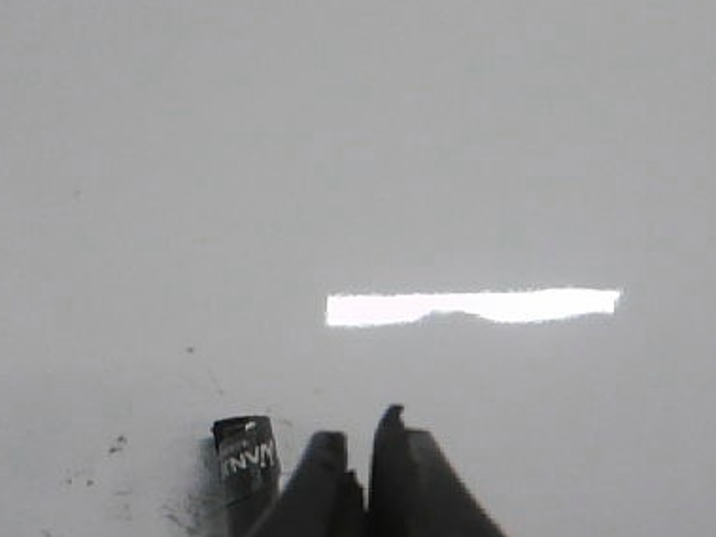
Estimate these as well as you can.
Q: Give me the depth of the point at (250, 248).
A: The distance between the lens and the point at (250, 248) is 34.0 centimeters.
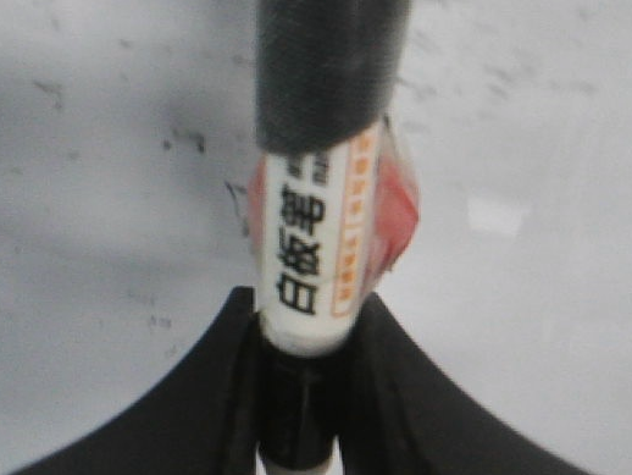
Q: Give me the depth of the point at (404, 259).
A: The distance between the lens and the point at (404, 259) is 14.4 centimeters.
